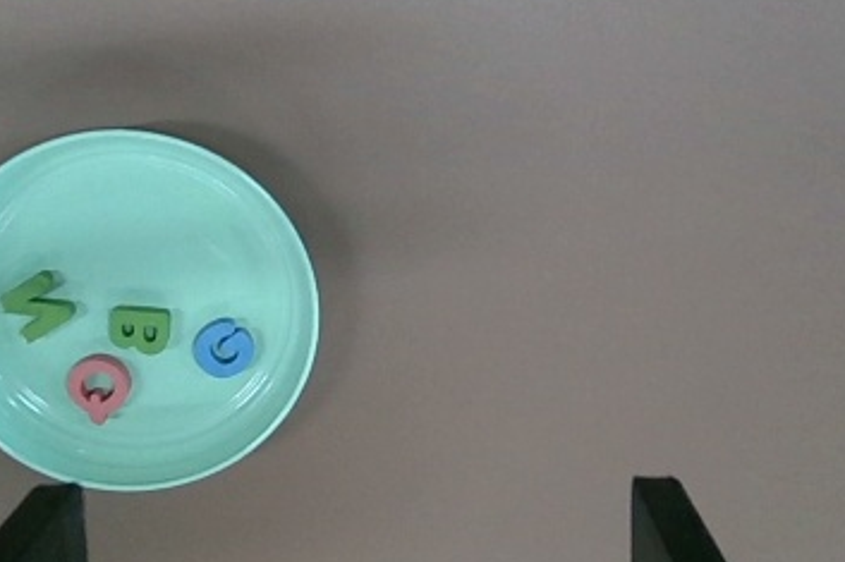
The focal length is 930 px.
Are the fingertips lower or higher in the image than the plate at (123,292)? lower
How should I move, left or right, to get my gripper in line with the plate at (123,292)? left
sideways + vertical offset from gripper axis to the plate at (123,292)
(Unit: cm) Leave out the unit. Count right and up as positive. -15, -5
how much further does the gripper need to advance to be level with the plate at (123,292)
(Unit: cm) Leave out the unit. 33
